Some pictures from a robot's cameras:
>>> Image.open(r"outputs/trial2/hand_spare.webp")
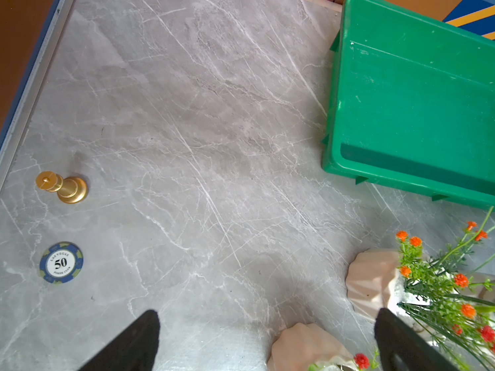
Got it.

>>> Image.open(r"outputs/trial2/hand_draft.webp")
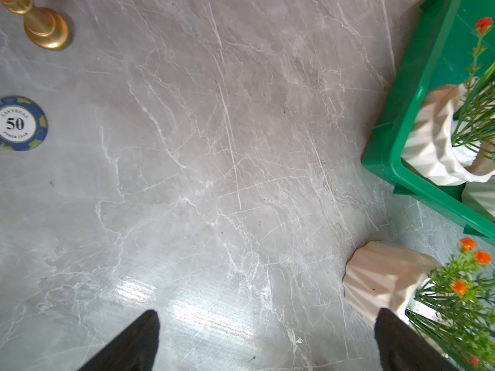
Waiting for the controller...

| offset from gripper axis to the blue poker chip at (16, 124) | Left by 0.204 m / up by 0.055 m |
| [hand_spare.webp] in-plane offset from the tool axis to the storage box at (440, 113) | Right by 0.287 m / up by 0.034 m |
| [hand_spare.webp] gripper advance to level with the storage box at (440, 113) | 0.329 m |
